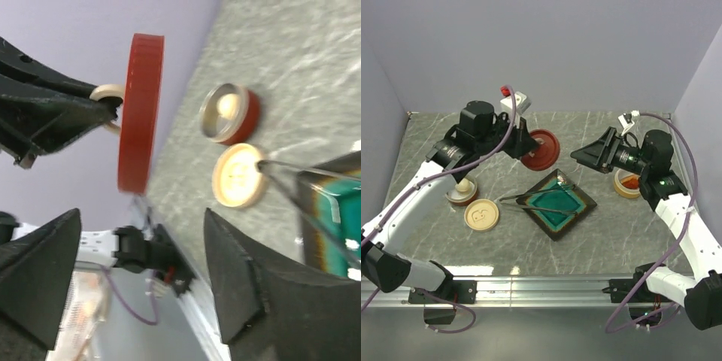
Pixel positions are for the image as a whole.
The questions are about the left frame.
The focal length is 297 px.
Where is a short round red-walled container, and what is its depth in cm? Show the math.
Position in the image: (250, 113)
Edges: (218, 142), (242, 86)
Size in pixels = √((242 − 218)² + (142 − 86)²) = 61 px
Real size ≈ 10.9 cm
Depth = focal length × real size / size in pixels = 297 × 10.9 / 61 = 53.1 cm
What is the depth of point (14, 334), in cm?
7.9
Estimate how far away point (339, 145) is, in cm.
39.3
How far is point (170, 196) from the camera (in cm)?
75.9
